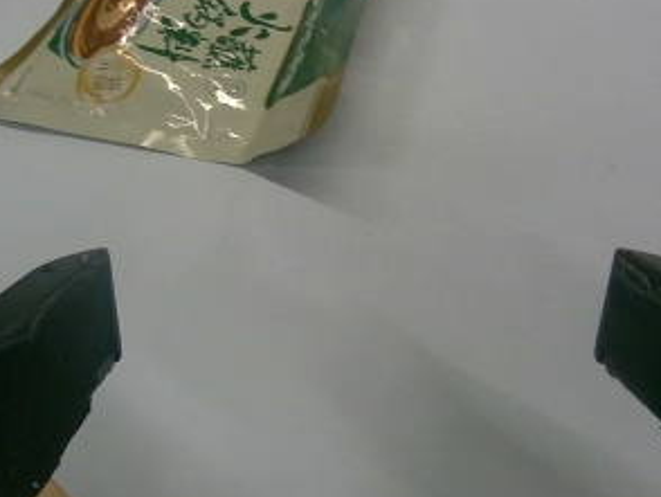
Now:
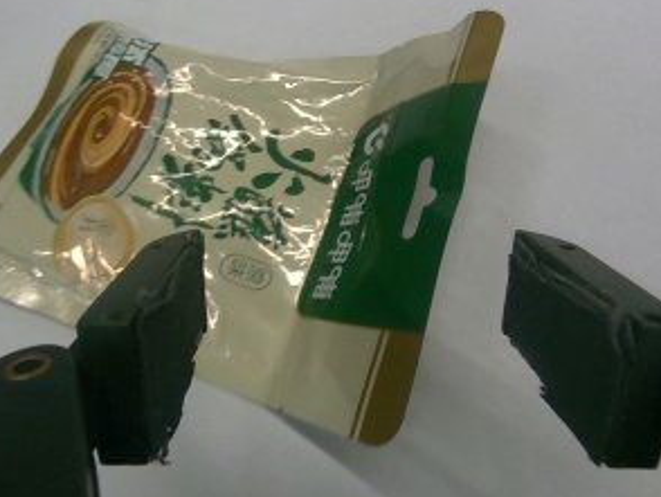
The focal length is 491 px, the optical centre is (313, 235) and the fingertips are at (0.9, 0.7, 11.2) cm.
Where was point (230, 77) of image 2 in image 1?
out of view
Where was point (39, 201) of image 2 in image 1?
[64, 56]
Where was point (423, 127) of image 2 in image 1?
out of view
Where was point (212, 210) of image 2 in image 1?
[200, 50]
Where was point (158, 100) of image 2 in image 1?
out of view
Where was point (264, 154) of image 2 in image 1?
[238, 17]
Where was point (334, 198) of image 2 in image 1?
[292, 39]
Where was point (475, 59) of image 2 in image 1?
out of view
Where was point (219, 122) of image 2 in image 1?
out of view
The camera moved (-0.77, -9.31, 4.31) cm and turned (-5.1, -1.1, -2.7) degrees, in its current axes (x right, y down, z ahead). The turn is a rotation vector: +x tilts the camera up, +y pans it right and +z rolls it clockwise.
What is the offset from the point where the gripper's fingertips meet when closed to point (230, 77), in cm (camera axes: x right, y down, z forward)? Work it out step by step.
In image 1: out of view, so can't triangulate
Depth ~ 18.1 cm
Right of the camera = (x - centre x) * depth / focal length = (230 - 313) * 18.1 / 491 = -3.1 cm
Down from the camera = (y - centre y) * depth / focal length = (77 - 235) * 18.1 / 491 = -5.8 cm
Offset = (right, down, depth) - fingertips = (-3.1, -5.8, 18.1) - (0.9, 0.7, 11.2) = (-4.0, -6.5, 6.9) cm
Between the fingers? no
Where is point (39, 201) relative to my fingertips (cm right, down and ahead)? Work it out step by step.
In image 1: (64, 56)
Lens distortion: small
Without the rotation = (64, 56) rotated by (5.1, 1.1, 2.7) degrees = (76, -5)
Shift in y = -5 - 201 = -206 px
Pixels from centre = -5 - 235 = -240 px
Depth = (focal length * move down - pixels from centre * move ahead) / shift = (491 * (-9.31) - (-240) * 4.31) / (-206) = (-4571.21 - (-1034.4)) / (-206) = -3536.81 / (-206) = 17.2 cm
Right of the camera = (x - centre x) * depth / focal length = (39 - 313) * 17.2 / 491 = -9.6 cm
Down from the camera = (y - centre y) * depth / focal length = (201 - 235) * 17.2 / 491 = -1.2 cm
Offset = (right, down, depth) - fingertips = (-9.6, -1.2, 17.2) - (0.9, 0.7, 11.2) = (-10.5, -1.9, 6.0) cm
Between the fingers? no
